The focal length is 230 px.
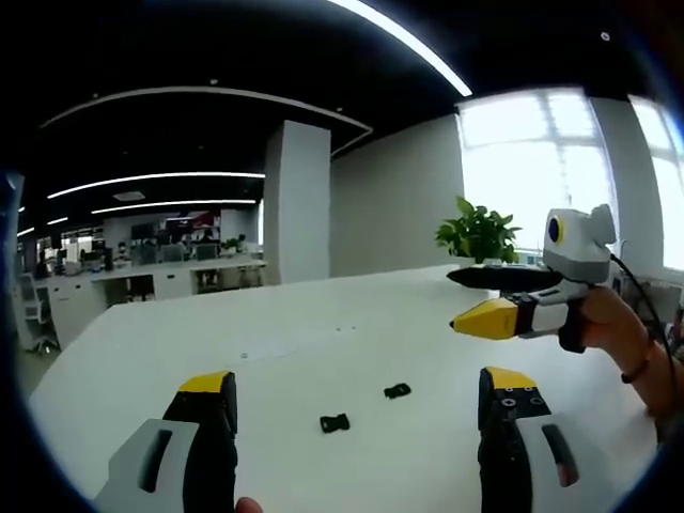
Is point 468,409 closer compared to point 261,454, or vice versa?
point 261,454

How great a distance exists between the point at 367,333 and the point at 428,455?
11.74 inches

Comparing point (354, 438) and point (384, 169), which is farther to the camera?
point (384, 169)

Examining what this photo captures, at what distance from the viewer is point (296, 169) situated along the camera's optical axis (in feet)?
7.37

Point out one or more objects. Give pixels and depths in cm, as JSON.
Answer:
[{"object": "green potted plant", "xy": [478, 234], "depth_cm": 74.5}, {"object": "wide white counter", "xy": [321, 342], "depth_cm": 39.6}]

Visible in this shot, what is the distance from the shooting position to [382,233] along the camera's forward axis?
2978 mm

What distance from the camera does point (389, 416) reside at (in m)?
0.20

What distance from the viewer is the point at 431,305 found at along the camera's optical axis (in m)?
0.63

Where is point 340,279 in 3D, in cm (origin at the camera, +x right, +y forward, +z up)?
(-5.9, 106.9, -4.2)

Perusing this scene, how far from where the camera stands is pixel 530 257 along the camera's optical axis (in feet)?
1.97

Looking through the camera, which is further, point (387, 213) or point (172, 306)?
point (387, 213)

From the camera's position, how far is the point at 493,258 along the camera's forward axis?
28.66 inches

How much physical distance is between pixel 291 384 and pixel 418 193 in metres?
2.61

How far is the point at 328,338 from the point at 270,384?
17.0 centimetres

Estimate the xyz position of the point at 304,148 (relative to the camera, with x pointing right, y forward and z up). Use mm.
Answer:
(-552, 2260, 1383)

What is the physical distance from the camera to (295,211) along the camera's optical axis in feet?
7.57

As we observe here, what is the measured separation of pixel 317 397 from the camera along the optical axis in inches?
9.43

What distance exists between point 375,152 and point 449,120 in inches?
46.38
